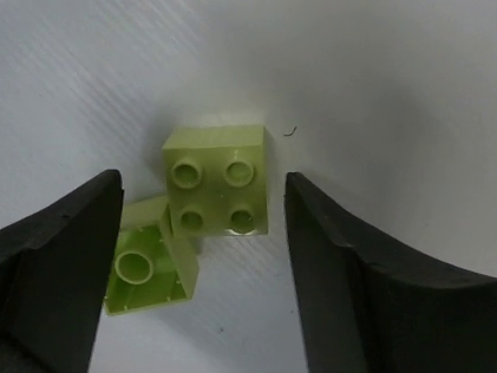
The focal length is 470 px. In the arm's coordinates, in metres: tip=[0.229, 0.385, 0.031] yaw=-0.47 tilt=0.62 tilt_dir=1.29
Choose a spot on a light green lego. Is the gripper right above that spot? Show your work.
Light green lego: pixel (215, 167)
Where the gripper would land: (201, 182)
Error right in the image ~ 0.005 m
Error up in the image ~ 0.007 m
Image right, in the arm's axes = (cos(yaw), sin(yaw)) = (cos(-0.47), sin(-0.47)) = (0.892, -0.453)
Image up, in the arm's axes = (-sin(yaw), cos(yaw)) = (0.453, 0.892)
Move = error right * image right + error up * image up = 0.005 * (0.892, -0.453) + 0.007 * (0.453, 0.892) = (0.008, 0.004) m
Goal = tip + move = (0.229, 0.385) + (0.008, 0.004) = (0.237, 0.389) m
Distance to move = sqrt(0.008**2 + 0.004**2) = 0.009 m
Lined up (within 0.02 m)? 0.009 < 0.02, so yes
